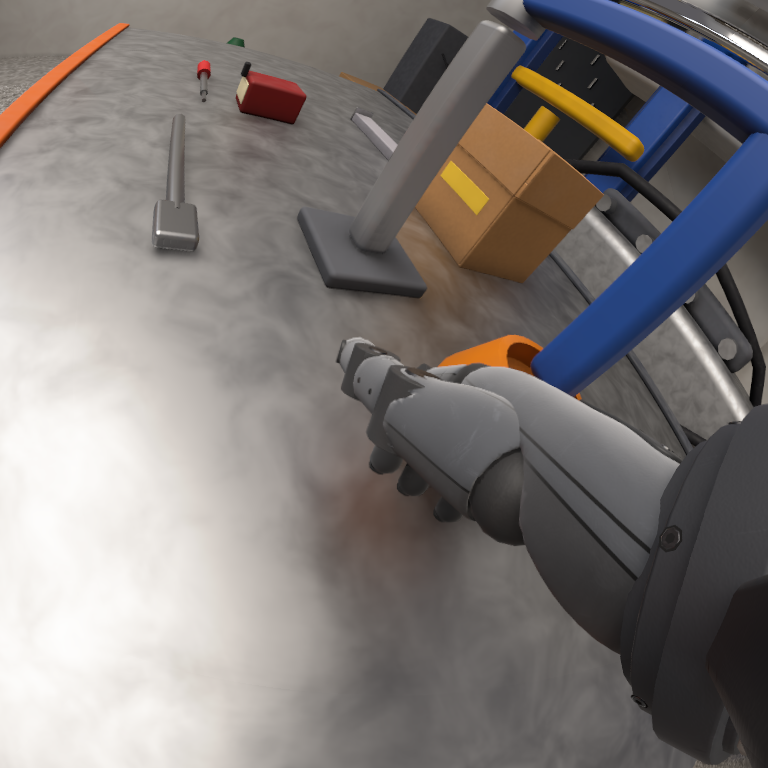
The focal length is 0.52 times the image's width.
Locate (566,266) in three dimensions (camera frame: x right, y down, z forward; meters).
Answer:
(0.400, -0.258, 0.779)

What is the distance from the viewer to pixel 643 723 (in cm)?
19.9

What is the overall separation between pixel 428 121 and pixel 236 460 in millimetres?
282

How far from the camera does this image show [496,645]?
20.3cm

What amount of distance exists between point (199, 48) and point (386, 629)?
128.2cm

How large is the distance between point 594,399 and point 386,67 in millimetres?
5393

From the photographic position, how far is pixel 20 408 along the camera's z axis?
0.146m

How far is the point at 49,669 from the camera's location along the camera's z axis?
0.091 meters

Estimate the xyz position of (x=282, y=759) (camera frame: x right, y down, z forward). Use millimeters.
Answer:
(-46, 169, 116)

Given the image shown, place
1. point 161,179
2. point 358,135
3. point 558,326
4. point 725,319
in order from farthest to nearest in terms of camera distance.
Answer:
point 725,319 > point 358,135 > point 558,326 > point 161,179

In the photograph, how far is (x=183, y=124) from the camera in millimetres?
368

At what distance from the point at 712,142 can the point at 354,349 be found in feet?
10.587

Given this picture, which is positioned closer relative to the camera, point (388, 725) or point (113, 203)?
point (388, 725)

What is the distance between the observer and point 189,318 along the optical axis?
239 millimetres

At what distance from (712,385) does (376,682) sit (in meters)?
1.668

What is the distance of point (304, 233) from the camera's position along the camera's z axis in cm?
35.4

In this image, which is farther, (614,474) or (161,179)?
(161,179)

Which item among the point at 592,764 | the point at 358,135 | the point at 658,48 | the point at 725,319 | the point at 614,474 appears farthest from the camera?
the point at 725,319

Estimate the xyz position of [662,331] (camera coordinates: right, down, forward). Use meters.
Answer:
(1.162, -0.219, 1.358)

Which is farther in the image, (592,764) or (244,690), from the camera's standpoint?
(592,764)

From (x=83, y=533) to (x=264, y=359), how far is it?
15.5cm

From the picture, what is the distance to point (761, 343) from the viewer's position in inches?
83.80

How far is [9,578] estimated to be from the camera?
4.04 inches
